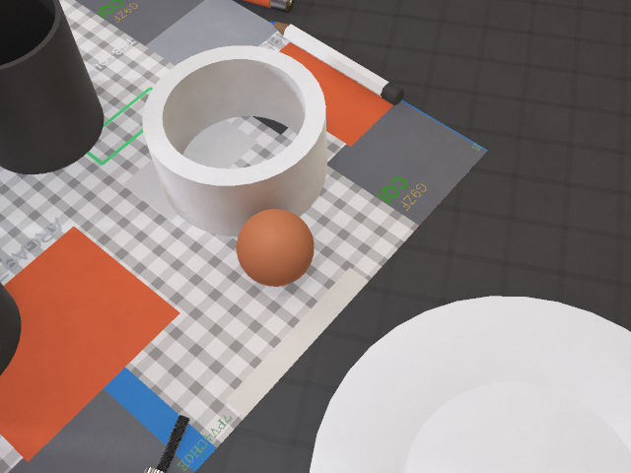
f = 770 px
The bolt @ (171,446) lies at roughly 14 inches from the camera.
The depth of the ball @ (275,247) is 15 inches.
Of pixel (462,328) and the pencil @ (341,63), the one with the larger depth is the pencil @ (341,63).
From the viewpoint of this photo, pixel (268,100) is 18 inches away.
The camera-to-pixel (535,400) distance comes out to 14 inches.
